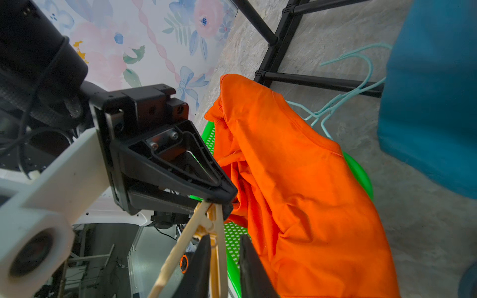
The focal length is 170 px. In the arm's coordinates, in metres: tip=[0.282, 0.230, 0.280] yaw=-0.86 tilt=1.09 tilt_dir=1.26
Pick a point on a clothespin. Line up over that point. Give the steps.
Clothespin: pixel (209, 224)
Going straight down, the gripper lands at: (321, 234)
Error right in the picture ≈ -0.014 m
Error up in the picture ≈ 0.010 m
Picture right, in the arm's axes = (cos(yaw), sin(yaw)) = (cos(-0.86), sin(-0.86)) = (0.652, -0.758)
Picture up, in the arm's axes = (-sin(yaw), cos(yaw)) = (0.758, 0.652)
Move = error right × picture right + error up × picture up = -0.014 × (0.652, -0.758) + 0.010 × (0.758, 0.652) = (-0.002, 0.017) m
Goal = tip + move = (0.282, 0.230) + (-0.002, 0.017) = (0.280, 0.247) m
Distance to move = √((-0.002)² + 0.017²) = 0.017 m
Lined up already (within 0.02 m)? 0.017 < 0.02, so yes
